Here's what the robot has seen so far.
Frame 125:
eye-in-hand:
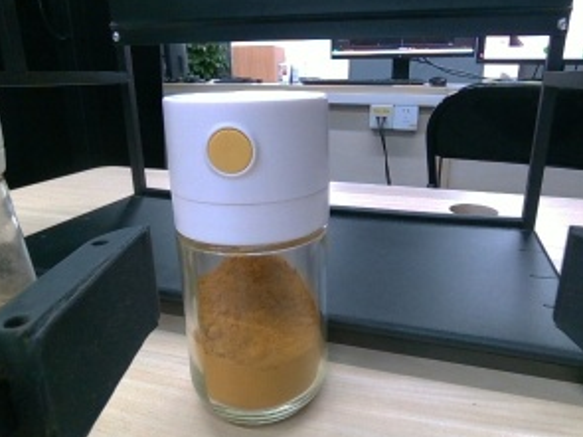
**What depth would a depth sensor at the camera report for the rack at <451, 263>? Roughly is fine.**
About 30 cm

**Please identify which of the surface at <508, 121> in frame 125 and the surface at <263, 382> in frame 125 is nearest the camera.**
The surface at <263, 382> in frame 125

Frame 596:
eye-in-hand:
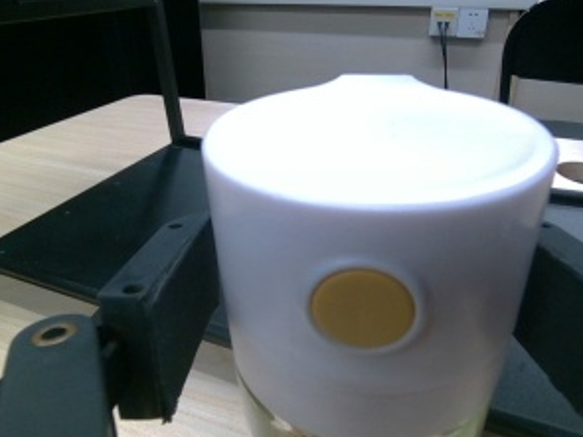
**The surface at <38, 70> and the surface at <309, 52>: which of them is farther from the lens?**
The surface at <309, 52>

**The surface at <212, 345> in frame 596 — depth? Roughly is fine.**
About 24 cm

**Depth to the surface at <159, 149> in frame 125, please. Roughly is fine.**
About 167 cm

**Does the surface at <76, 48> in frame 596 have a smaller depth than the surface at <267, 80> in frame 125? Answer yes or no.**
Yes

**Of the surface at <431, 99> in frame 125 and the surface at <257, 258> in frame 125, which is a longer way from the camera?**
The surface at <431, 99> in frame 125

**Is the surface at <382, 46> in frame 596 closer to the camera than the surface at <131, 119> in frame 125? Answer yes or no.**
No

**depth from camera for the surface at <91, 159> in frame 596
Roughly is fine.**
About 49 cm

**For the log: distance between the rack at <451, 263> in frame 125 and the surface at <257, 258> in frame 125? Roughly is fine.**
About 19 cm

